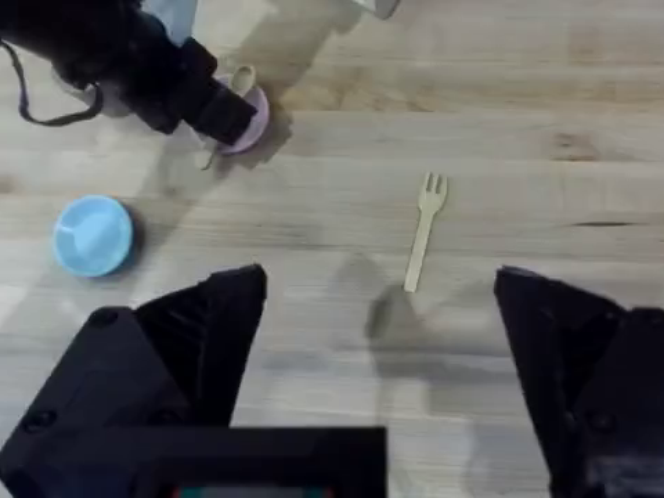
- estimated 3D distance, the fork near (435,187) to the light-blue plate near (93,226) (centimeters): 33.0
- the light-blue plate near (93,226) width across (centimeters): 7.8
